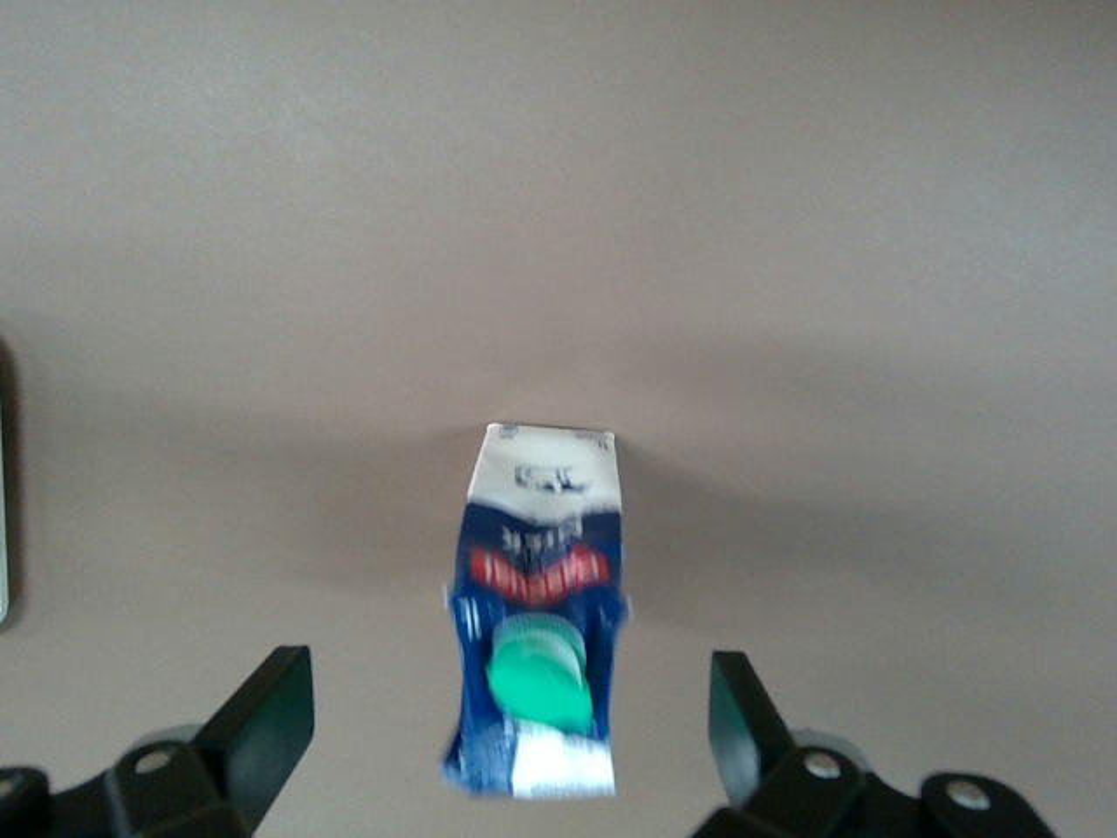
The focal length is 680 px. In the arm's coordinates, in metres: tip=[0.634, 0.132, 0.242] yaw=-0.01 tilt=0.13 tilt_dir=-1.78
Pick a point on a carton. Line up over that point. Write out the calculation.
Carton: pixel (533, 596)
Spot straight below the gripper: (548, 440)
Error right in the image ≈ -0.001 m
Error up in the image ≈ -0.016 m
Image right, in the arm's axes = (cos(yaw), sin(yaw)) = (cos(-0.01), sin(-0.01)) = (1.000, -0.010)
Image up, in the arm's axes = (-sin(yaw), cos(yaw)) = (0.010, 1.000)
Move = error right * image right + error up * image up = -0.001 * (1.000, -0.010) + (-0.016) * (0.010, 1.000) = (-0.001, -0.016) m
New position = tip + move = (0.634, 0.132) + (-0.001, -0.016) = (0.633, 0.116) m
Length of the move = sqrt((-0.001)^2 + (-0.016)^2) = 0.016 m
Already lined up (within 0.02 m)? 0.016 < 0.02, so yes
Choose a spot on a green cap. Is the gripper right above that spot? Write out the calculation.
Green cap: pixel (538, 678)
Spot straight below the gripper: (548, 440)
Error right in the image ≈ 0.002 m
Error up in the image ≈ -0.032 m
Image right, in the arm's axes = (cos(yaw), sin(yaw)) = (cos(-0.01), sin(-0.01)) = (1.000, -0.010)
Image up, in the arm's axes = (-sin(yaw), cos(yaw)) = (0.010, 1.000)
Move = error right * image right + error up * image up = 0.002 * (1.000, -0.010) + (-0.032) * (0.010, 1.000) = (0.002, -0.032) m
New position = tip + move = (0.634, 0.132) + (0.002, -0.032) = (0.636, 0.100) m
Length of the move = sqrt(0.002^2 + (-0.032)^2) = 0.032 m
Lined up (within 0.02 m)? 0.032 >= 0.02, so no
